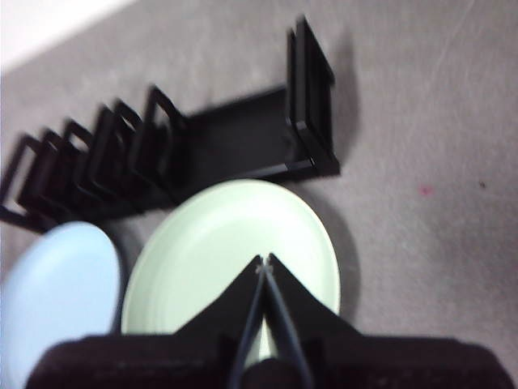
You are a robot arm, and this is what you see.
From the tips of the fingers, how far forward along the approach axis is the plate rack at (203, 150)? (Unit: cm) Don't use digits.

Twenty-nine centimetres

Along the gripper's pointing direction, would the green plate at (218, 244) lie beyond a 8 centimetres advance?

Yes

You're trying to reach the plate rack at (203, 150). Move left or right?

Left

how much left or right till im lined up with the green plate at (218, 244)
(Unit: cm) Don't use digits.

Left four centimetres

